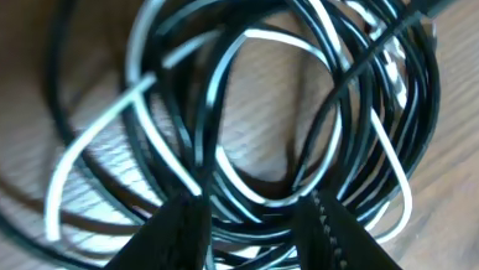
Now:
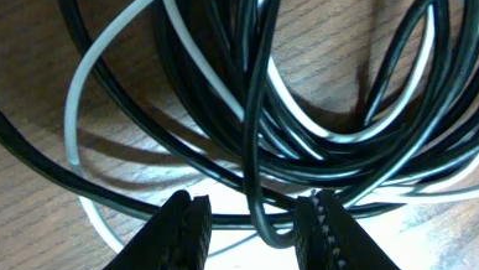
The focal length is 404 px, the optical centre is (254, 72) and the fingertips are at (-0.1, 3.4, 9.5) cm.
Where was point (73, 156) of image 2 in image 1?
[53, 234]
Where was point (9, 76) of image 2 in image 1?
out of view
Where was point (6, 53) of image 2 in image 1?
out of view
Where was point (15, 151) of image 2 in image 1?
[1, 232]
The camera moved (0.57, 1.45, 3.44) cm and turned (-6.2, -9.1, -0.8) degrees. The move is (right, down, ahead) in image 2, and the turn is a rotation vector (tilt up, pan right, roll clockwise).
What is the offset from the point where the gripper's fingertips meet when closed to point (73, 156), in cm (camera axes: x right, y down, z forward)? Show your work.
Match in image 1: (53, 234)
Lens distortion: small
With the camera's turn undone = (53, 234) rotated by (6.2, 9.1, 0.8) degrees = (131, 175)
Disparity in x = 131 − 73 = 58 px
Pixels from centre = 131 − 254 = -123 px
Depth = (focal length × move right − pixels from centre × move ahead) / disparity = (404 × 0.57 − (-123) × 3.44) / 58 = (230.28 − (-423.12)) / 58 = 653.4 / 58 = 11.3 cm
Right of the camera = (x − centre x) × depth / focal length = (73 − 254) × 11.3 / 404 = -5.1 cm
Down from the camera = (y − centre y) × depth / focal length = (156 − 72) × 11.3 / 404 = 2.3 cm
Offset = (right, down, depth) − fingertips = (-5.1, 2.3, 11.3) − (-0.1, 3.4, 9.5) = (-5.0, -1.1, 1.8) cm
Would the fingertips close on that exact spot? no
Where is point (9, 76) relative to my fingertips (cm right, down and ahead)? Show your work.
Match in image 1: out of view, so can't triangulate
Depth ≈ 11.5 cm
Right of the camera = (x − centre x) × depth / focal length = (9 − 254) × 11.5 / 404 = -7.0 cm
Down from the camera = (y − centre y) × depth / focal length = (76 − 72) × 11.5 / 404 = 0.1 cm
Offset = (right, down, depth) − fingertips = (-7.0, 0.1, 11.5) − (-0.1, 3.4, 9.5) = (-6.9, -3.3, 2.0) cm
Would the fingertips close on that exact spot? no
